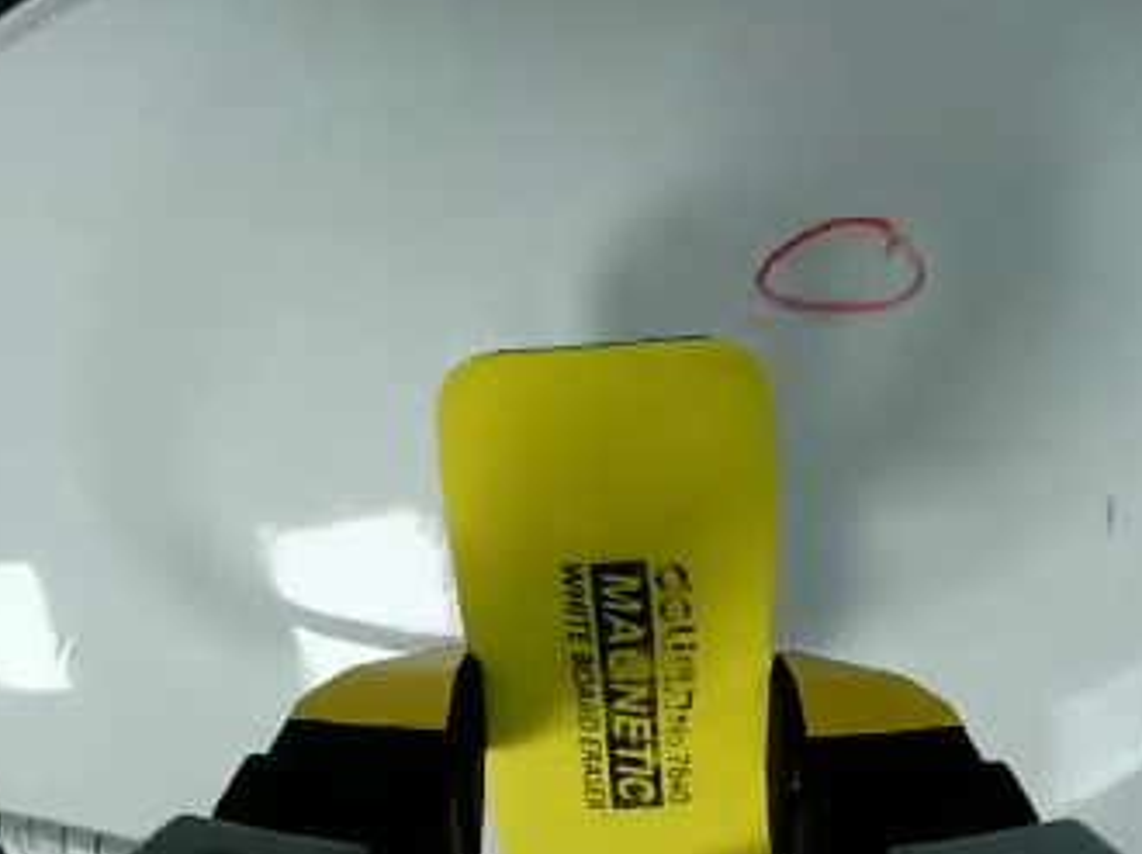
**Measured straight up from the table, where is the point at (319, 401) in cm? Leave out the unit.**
0.0

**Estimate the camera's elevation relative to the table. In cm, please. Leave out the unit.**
17.0

